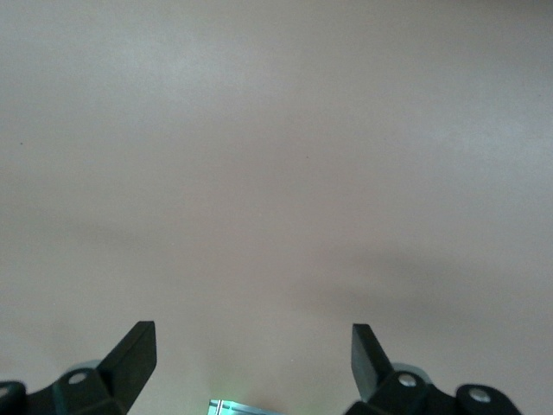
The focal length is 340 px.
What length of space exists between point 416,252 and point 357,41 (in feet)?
1.186

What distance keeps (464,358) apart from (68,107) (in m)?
0.830

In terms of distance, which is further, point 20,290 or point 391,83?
point 20,290

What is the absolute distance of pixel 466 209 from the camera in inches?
22.03

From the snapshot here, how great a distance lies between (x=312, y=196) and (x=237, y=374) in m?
0.376

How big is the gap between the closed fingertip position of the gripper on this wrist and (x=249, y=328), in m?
0.490

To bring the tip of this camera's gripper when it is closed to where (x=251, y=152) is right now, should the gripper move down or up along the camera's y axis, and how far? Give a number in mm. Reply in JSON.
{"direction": "up", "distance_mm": 154}

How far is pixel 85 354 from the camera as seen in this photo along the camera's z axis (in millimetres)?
652

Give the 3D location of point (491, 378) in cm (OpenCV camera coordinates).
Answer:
(39.4, 31.4, 61.4)

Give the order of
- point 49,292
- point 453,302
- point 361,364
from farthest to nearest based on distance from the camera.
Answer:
1. point 49,292
2. point 453,302
3. point 361,364

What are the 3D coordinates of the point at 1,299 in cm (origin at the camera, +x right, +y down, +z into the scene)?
(-53.4, 17.5, 63.8)

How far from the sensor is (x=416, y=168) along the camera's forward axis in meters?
0.551

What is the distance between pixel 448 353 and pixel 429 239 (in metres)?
0.223

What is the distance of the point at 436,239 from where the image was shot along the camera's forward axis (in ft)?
1.878

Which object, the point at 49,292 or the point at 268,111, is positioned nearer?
the point at 268,111

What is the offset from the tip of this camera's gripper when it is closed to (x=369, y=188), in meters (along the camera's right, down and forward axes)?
(0.163, -0.093, 0.398)

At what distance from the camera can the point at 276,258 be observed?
594mm

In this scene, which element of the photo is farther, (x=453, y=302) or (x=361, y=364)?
(x=453, y=302)

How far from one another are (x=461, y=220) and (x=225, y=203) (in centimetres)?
40.3

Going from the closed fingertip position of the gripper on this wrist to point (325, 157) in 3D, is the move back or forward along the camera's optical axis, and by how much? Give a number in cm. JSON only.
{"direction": "forward", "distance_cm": 39.2}

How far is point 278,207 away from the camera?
577mm

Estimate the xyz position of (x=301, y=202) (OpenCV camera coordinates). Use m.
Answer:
(0.038, -0.010, 0.572)

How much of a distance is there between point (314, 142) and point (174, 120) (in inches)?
9.24

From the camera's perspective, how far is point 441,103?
53.0 cm

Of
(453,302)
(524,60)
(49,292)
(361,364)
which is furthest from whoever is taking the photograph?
(49,292)

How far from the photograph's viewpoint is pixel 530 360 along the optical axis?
0.602m

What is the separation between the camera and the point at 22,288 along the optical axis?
0.631 meters
